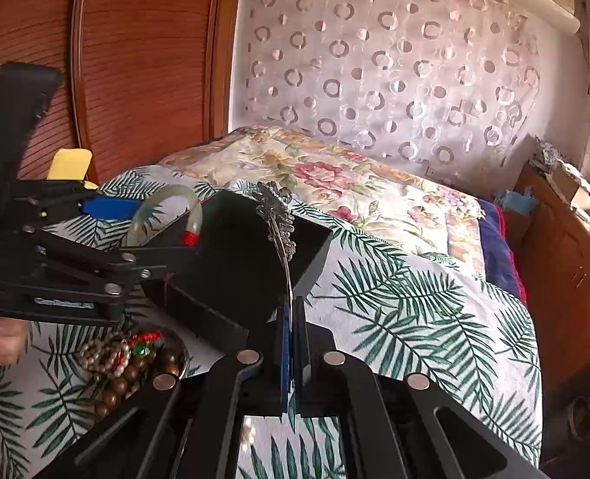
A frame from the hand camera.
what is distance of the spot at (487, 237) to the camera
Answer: 90.5cm
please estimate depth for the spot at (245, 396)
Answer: 6.8cm
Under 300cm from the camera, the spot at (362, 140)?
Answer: yes
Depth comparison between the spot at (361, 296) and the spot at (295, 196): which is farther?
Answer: the spot at (295, 196)
